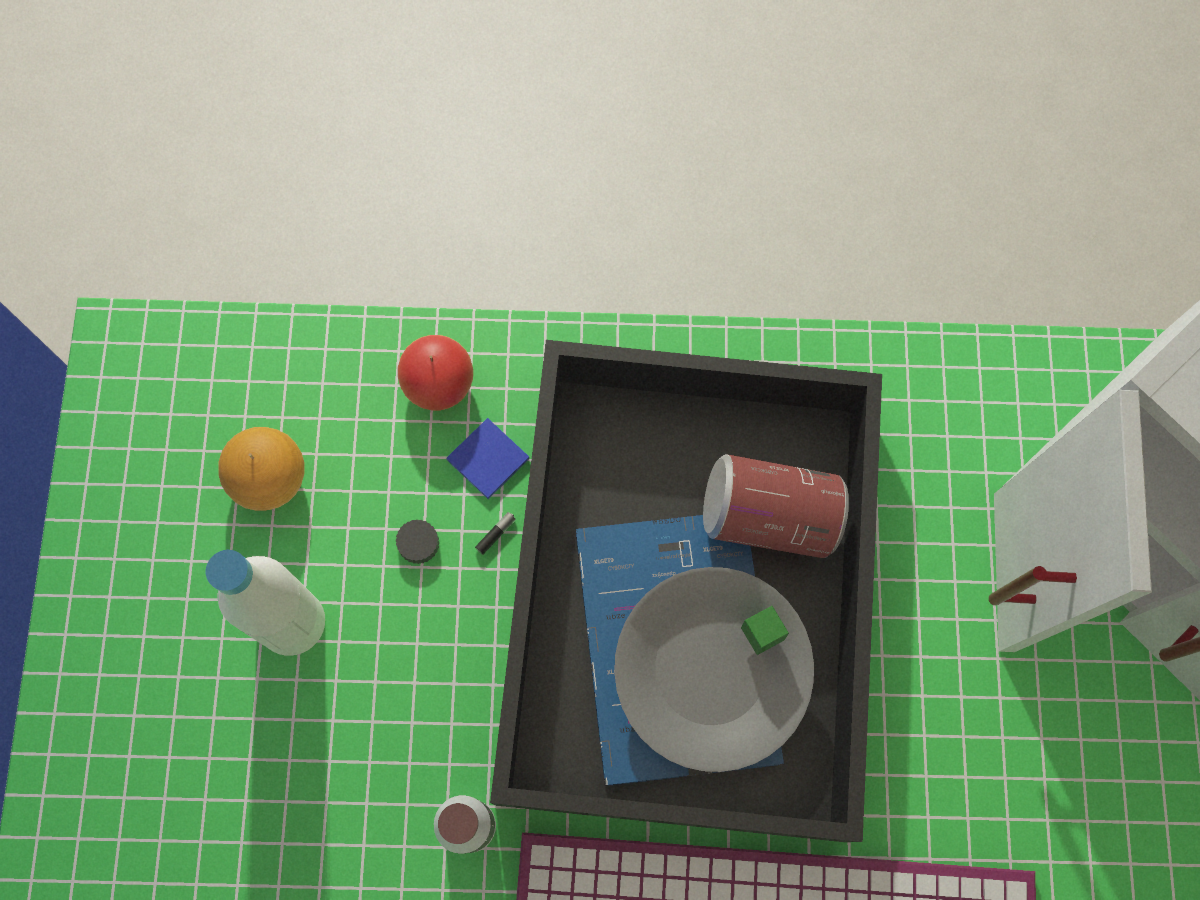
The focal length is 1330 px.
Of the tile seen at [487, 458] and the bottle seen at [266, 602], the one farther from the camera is the tile.
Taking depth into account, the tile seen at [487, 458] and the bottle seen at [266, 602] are 27.5 cm apart.
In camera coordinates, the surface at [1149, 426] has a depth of 108.1 cm.
